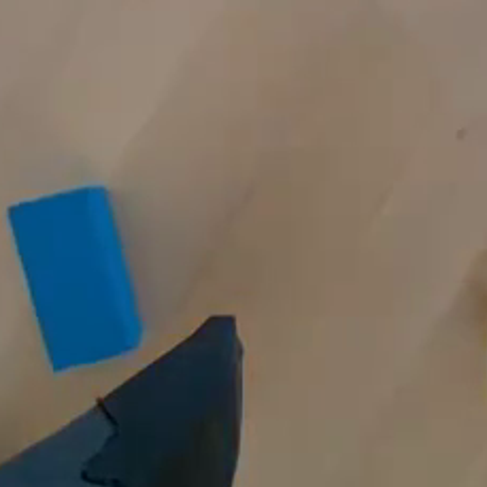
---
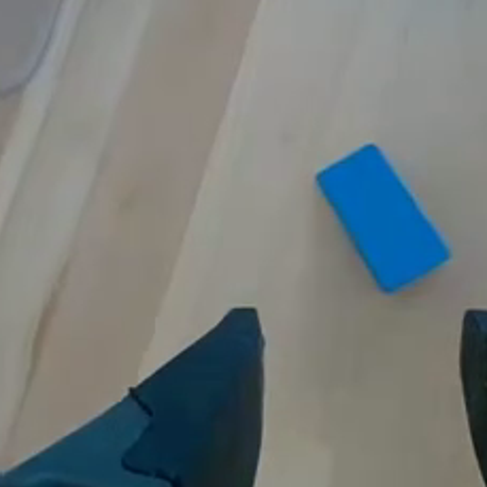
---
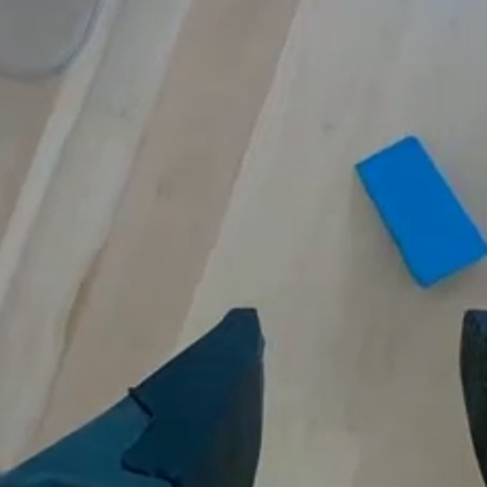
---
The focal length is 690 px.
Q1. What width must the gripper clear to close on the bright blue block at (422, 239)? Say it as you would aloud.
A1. three centimetres

